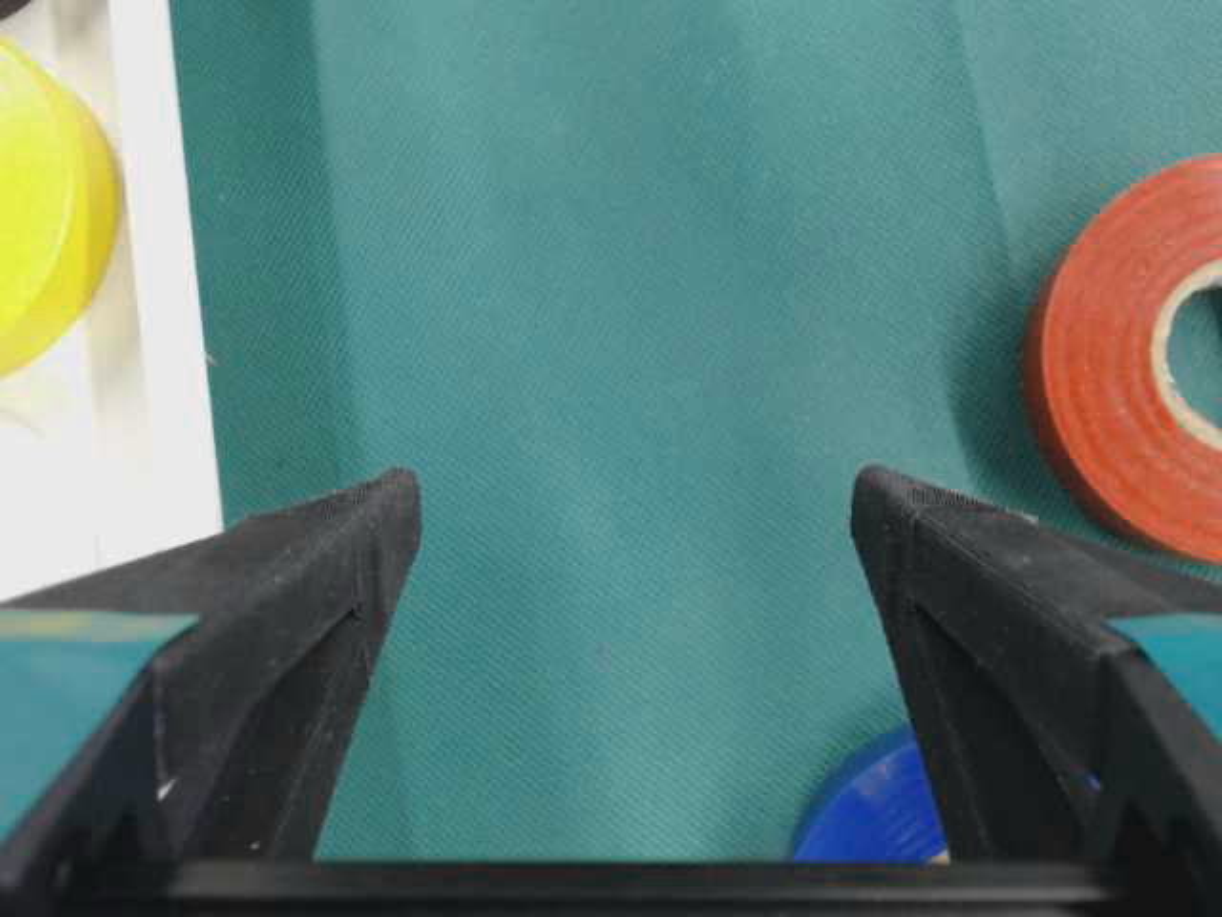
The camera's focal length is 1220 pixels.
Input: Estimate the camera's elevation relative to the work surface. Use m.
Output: 0.240
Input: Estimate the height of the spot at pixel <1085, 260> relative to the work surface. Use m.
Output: 0.018
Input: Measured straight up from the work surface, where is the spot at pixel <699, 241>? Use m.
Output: 0.000
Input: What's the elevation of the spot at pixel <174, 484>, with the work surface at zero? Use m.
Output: 0.041
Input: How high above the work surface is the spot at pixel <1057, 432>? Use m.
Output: 0.017
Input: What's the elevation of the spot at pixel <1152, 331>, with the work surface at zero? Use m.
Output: 0.018
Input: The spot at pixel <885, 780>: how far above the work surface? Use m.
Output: 0.017
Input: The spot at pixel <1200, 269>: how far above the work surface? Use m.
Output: 0.018
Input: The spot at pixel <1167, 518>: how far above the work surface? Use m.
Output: 0.017
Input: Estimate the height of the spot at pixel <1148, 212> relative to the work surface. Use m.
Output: 0.018
